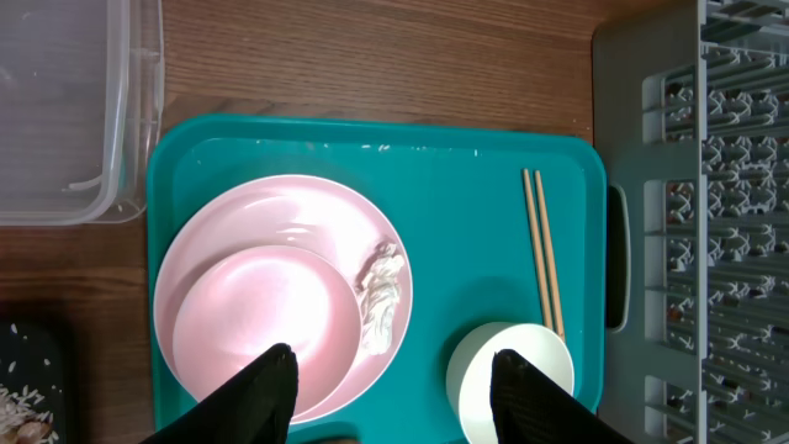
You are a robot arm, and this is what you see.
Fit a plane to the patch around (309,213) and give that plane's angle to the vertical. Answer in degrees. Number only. 78
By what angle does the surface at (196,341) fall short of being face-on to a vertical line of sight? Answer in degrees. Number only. 39
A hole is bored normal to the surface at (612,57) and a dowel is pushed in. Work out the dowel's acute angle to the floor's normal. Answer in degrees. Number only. 86
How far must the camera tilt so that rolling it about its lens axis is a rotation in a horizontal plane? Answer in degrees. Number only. 21
